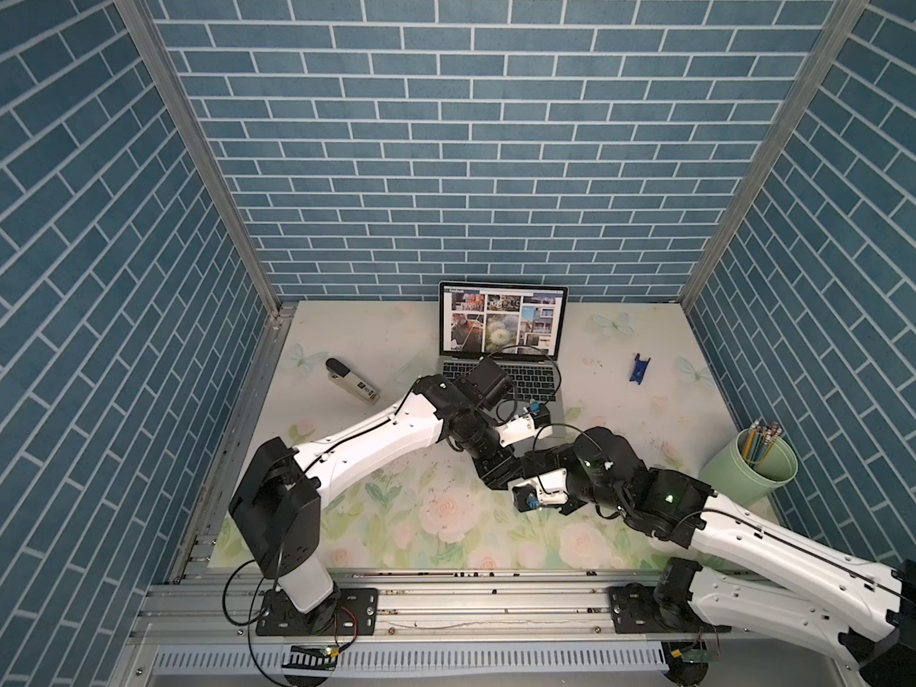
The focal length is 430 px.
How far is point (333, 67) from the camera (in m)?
0.800
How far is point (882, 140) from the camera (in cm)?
68.1
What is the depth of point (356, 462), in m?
0.479
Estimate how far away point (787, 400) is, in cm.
88.9
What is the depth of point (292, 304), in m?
1.247
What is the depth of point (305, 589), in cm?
58.9
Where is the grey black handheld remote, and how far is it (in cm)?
(337, 371), 102.0 cm
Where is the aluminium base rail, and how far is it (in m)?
(416, 607), 0.770 m
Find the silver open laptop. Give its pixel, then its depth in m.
(520, 326), 1.049 m
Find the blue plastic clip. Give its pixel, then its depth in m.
(640, 365), 1.081 m
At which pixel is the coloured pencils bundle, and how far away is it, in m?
(760, 437), 0.782 m
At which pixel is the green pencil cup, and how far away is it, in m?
(730, 475), 0.780 m
